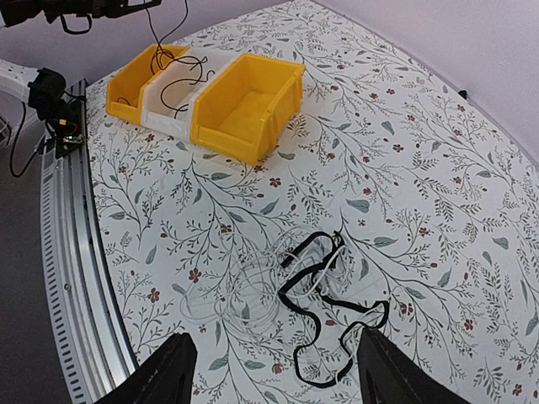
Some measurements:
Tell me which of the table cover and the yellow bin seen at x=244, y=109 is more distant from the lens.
the yellow bin
